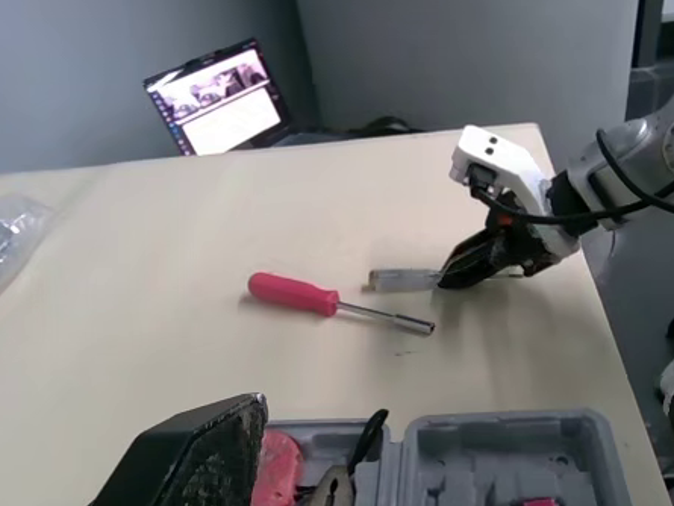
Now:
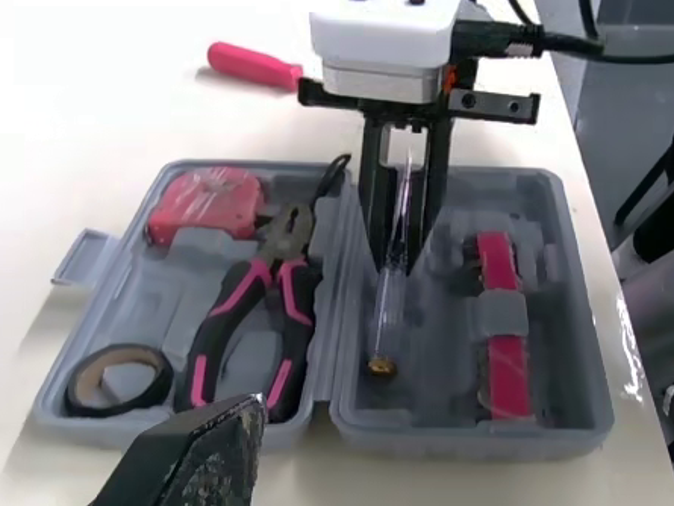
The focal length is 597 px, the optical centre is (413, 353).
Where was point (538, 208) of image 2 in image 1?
[586, 451]
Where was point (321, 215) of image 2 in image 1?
[362, 486]
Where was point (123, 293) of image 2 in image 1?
out of view
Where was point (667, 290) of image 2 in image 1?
out of view
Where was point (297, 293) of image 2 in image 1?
out of view
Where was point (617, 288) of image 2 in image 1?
out of view
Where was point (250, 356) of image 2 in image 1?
out of view
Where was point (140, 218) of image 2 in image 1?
hidden
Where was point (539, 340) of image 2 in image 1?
out of view
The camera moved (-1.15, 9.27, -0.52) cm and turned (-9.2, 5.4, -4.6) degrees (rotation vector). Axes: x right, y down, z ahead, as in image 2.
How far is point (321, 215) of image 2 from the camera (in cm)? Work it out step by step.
Match in image 1: (362, 486)
Lens distortion: small
Without the rotation = (362, 486) rotated by (9.2, -5.4, 4.6) degrees = (300, 382)
Disparity in y = 382 - 215 = 167 px
Pixels from centre = 382 - 353 = 29 px
Depth = (focal length * move down - pixels from centre * move ahead) / disparity = (597 * 9.27 - 29 * (-0.52)) / 167 = (5534.19 - (-15.08)) / 167 = 5549.27 / 167 = 33.2 cm
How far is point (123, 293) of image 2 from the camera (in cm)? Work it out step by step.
Match in image 1: out of view, so can't triangulate
Estimated depth ~ 30.9 cm
